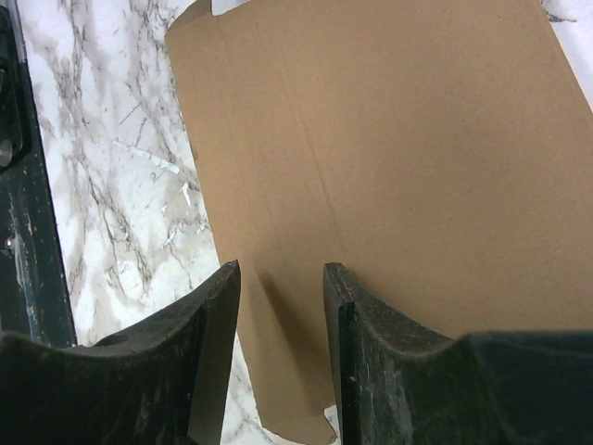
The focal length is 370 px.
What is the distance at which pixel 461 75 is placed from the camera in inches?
5.73

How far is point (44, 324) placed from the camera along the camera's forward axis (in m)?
0.365

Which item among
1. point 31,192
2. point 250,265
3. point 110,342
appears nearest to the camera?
point 110,342

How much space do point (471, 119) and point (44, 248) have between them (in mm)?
407

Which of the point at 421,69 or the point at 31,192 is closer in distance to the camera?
the point at 421,69

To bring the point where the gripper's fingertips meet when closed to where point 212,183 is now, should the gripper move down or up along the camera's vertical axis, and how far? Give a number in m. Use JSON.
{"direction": "up", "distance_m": 0.038}

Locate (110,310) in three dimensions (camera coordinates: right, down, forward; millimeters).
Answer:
(-162, 74, 314)

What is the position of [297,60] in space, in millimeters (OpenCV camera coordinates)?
(0, -75, 166)

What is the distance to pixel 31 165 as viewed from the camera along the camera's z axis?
0.393m

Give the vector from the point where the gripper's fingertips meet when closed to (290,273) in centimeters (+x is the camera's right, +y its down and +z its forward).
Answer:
(0.3, 0.3, 1.1)

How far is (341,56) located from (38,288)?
38.5cm

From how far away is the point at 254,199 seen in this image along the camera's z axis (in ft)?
0.554

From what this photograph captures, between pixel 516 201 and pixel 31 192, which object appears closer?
pixel 516 201

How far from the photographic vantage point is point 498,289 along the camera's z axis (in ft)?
0.436

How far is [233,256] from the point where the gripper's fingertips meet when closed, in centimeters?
3.2

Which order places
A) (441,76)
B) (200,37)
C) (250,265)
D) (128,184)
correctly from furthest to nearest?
1. (128,184)
2. (200,37)
3. (250,265)
4. (441,76)

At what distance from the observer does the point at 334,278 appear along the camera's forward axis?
122 mm

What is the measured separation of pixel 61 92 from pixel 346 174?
0.358 meters

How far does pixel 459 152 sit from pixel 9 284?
46.7 cm

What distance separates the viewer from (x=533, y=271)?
0.429 feet

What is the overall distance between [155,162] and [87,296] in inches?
5.67

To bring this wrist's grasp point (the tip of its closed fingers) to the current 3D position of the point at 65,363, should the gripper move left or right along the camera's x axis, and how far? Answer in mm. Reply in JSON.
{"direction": "left", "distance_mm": 19}

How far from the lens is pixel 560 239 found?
130 millimetres

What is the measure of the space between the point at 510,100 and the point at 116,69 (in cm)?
32.1

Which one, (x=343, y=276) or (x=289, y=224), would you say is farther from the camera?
(x=289, y=224)

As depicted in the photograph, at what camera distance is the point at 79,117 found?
35.0 cm

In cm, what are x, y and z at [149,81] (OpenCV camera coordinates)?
(-12.4, -11.9, 30.2)
